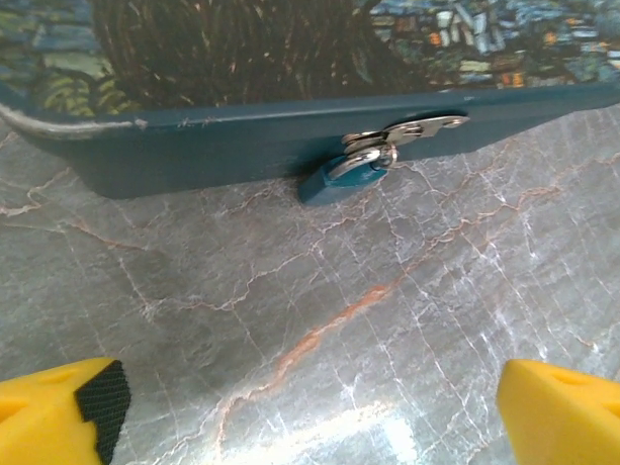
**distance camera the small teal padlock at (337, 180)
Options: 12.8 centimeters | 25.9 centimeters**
12.8 centimeters

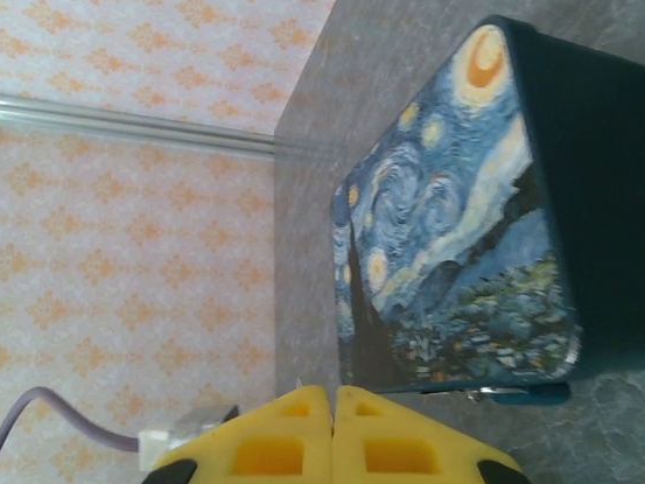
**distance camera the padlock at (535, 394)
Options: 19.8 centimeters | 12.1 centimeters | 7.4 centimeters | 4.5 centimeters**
19.8 centimeters

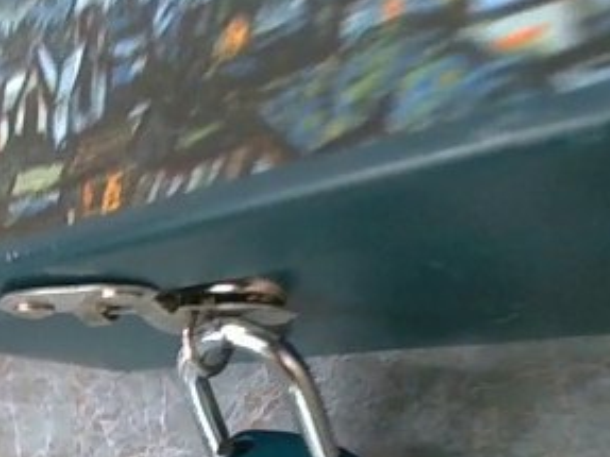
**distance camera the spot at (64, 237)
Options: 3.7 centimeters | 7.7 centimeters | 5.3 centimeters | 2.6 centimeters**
7.7 centimeters

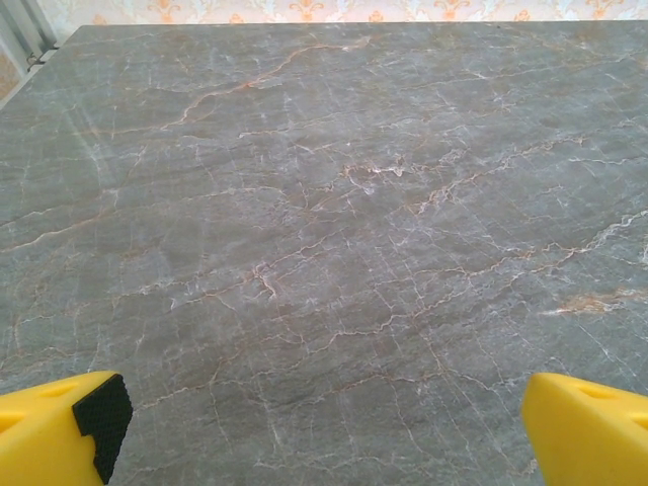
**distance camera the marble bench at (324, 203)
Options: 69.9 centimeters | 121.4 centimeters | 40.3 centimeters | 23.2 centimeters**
23.2 centimeters

